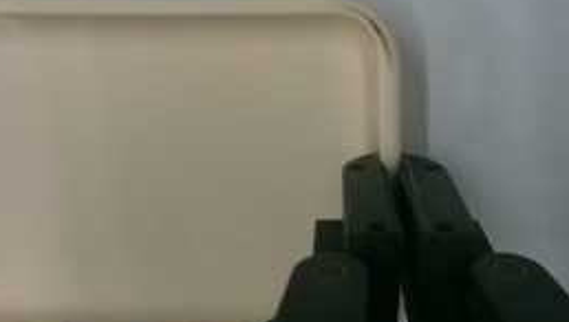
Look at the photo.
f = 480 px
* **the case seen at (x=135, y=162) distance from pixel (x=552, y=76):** 102 mm
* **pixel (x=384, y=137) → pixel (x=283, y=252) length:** 39 mm
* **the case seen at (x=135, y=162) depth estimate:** 127 mm
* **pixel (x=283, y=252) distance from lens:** 118 mm
